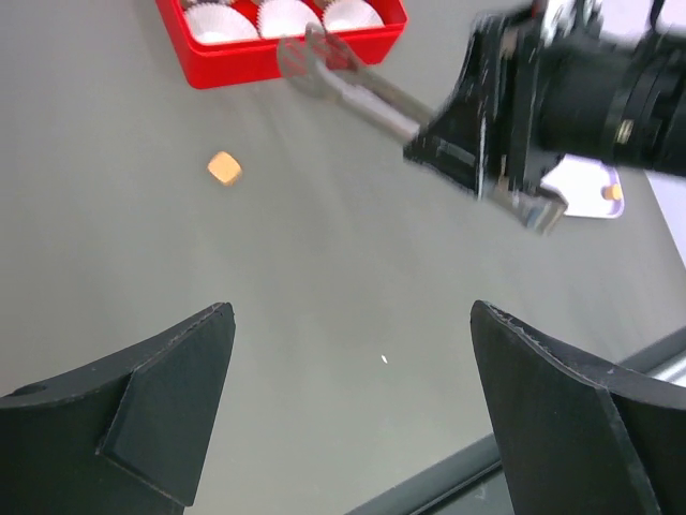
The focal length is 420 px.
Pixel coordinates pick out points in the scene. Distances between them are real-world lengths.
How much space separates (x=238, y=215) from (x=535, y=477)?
1.180ft

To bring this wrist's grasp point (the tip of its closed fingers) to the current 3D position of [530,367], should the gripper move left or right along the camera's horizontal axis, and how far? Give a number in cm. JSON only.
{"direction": "right", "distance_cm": 4.2}

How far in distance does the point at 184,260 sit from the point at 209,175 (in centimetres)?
8.8

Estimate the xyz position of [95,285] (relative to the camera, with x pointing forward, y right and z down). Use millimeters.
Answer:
(349, -212, 23)

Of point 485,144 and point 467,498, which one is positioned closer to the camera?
point 485,144

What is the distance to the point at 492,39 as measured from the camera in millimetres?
200

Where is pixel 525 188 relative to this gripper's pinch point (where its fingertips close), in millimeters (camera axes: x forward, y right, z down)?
(88, 100, -59)

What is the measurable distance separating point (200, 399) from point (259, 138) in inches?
14.24

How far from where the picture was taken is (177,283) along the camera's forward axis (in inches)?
14.71

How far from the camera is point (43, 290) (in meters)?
0.334

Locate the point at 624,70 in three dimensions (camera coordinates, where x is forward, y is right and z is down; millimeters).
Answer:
(189, 126, -86)

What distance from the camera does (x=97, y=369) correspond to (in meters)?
0.087

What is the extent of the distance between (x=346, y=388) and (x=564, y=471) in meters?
0.341

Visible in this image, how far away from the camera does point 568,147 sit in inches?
8.44

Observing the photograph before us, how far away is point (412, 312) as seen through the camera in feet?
1.495

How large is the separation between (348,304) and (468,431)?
19.3 cm

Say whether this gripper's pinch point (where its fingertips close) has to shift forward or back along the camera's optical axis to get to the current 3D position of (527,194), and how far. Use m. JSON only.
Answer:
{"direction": "forward", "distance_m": 0.098}

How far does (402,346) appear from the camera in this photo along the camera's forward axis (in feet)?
1.452

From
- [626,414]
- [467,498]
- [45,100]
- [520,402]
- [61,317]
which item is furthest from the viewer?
[467,498]

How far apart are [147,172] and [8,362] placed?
0.618 ft

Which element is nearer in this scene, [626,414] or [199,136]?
[626,414]

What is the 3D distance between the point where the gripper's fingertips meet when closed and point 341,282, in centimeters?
28.4

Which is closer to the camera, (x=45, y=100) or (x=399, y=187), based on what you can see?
(x=45, y=100)

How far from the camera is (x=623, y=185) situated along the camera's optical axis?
2.127ft

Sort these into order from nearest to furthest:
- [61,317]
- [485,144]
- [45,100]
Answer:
1. [485,144]
2. [61,317]
3. [45,100]

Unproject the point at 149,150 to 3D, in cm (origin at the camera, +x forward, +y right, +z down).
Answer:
(39.1, -18.7, -10.1)

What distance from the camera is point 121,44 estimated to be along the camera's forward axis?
1.323ft
